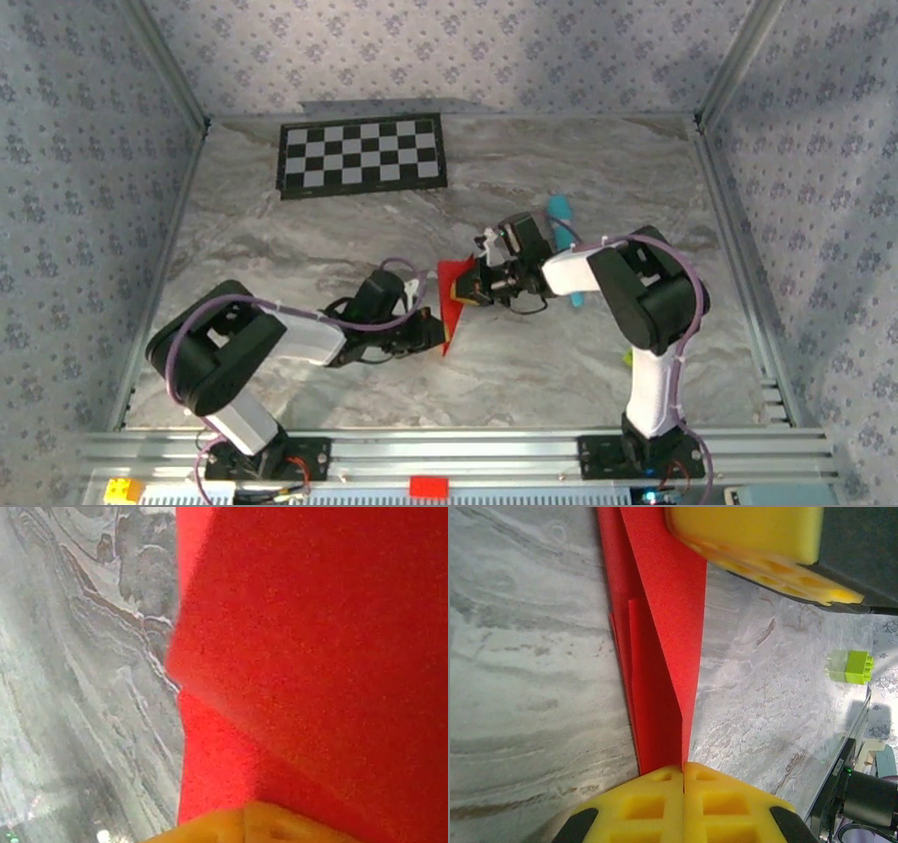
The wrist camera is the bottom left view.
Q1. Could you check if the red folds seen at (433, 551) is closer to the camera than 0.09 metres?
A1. Yes

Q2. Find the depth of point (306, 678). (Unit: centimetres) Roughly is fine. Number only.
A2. 8

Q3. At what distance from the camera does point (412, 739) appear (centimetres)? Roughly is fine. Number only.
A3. 7

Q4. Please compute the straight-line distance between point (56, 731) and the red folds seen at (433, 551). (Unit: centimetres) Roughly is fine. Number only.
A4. 17

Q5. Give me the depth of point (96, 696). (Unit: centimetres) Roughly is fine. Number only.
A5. 16

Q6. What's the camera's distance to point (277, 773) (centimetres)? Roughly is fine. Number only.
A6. 9

